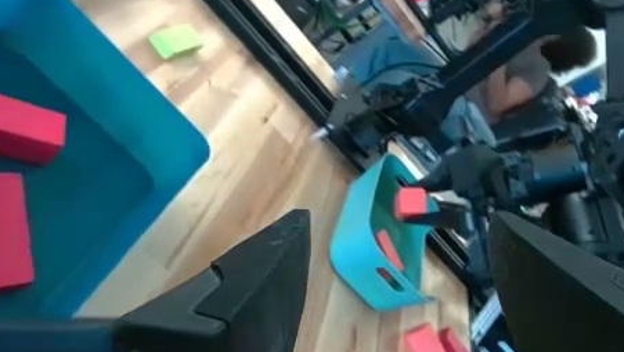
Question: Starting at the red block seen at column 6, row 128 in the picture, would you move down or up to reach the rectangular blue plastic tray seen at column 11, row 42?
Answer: Up

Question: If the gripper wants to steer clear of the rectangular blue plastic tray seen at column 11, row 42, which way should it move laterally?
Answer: Right

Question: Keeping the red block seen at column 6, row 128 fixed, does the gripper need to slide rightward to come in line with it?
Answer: No

